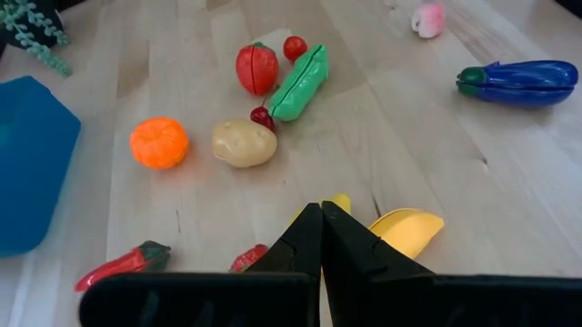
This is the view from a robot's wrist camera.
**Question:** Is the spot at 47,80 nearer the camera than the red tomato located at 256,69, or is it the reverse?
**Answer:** red tomato located at 256,69

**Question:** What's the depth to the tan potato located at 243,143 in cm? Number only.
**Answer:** 24.2

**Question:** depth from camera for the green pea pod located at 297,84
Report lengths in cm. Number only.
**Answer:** 26.3

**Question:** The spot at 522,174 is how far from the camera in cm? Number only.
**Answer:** 20.6

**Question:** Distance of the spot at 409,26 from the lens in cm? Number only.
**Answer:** 30.0

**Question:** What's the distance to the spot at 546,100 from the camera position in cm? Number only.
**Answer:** 21.0

